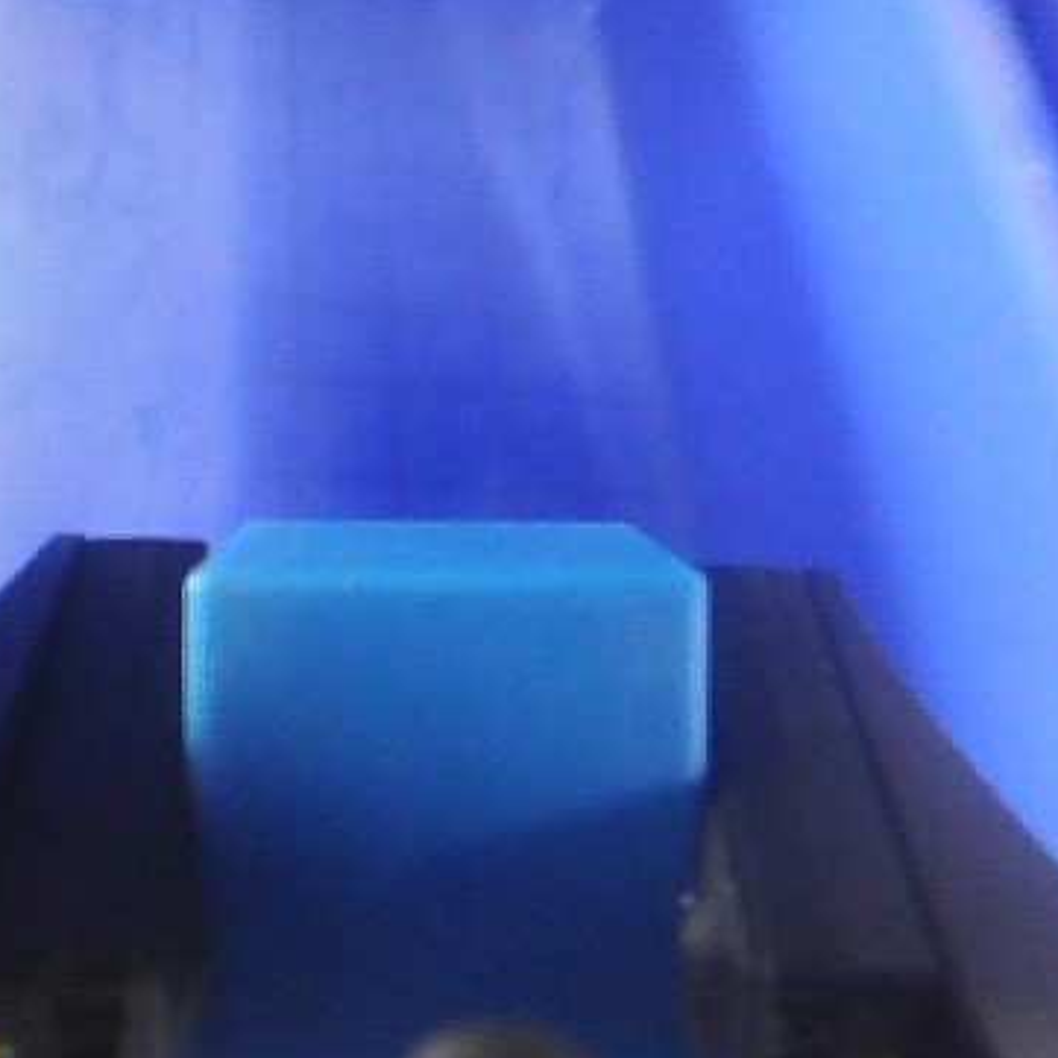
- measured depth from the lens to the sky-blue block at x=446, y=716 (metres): 0.09
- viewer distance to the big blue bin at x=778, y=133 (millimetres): 413
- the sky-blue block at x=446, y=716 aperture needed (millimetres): 32
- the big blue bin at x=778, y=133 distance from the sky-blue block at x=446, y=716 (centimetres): 35
